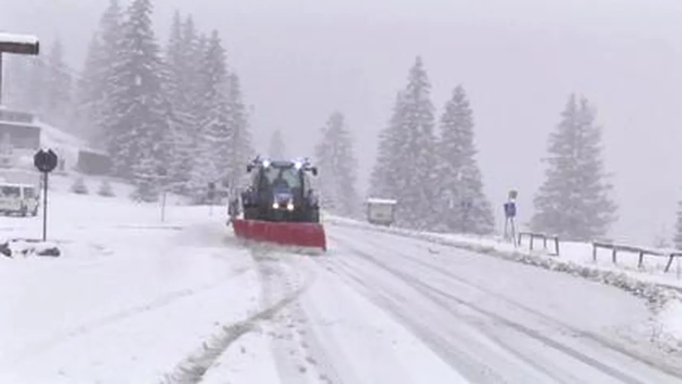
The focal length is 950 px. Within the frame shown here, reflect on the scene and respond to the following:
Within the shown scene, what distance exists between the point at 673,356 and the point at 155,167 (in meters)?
54.5

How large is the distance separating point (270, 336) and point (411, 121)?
54.6 m

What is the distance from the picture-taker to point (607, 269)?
23109 mm

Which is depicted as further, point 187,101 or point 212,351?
point 187,101

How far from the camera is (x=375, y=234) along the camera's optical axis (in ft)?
114

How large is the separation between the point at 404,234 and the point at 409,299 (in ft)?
65.9

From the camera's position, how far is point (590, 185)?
64000mm

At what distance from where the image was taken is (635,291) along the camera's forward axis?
61.3ft

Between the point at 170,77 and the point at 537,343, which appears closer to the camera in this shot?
the point at 537,343

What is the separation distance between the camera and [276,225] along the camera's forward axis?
25.6 m

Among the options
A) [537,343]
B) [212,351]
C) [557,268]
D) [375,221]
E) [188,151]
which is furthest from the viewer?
[188,151]

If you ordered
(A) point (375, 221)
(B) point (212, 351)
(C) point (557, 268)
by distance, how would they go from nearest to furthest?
(B) point (212, 351), (C) point (557, 268), (A) point (375, 221)

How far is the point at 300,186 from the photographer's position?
28.5 metres

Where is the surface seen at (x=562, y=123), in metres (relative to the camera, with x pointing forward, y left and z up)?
(66.31, -15.43, 4.78)

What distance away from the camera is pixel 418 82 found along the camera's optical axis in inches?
2640

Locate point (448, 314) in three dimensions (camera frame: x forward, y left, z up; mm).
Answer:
(14047, -1584, -1804)

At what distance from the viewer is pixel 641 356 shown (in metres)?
11.5

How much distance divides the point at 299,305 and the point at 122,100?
5416 centimetres

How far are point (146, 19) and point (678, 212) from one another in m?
38.6

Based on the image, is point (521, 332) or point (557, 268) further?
point (557, 268)

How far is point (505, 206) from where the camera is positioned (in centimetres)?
3378

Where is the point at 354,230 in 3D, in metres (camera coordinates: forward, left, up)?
(36.72, -0.51, -1.48)

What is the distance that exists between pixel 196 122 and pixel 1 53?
5265 cm
